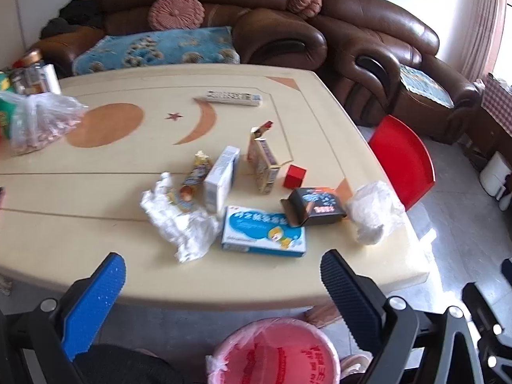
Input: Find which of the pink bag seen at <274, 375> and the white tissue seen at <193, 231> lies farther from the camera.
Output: The pink bag.
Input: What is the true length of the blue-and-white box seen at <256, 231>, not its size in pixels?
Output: 11.3 centimetres.
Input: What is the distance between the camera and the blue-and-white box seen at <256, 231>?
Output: 32.1 centimetres.
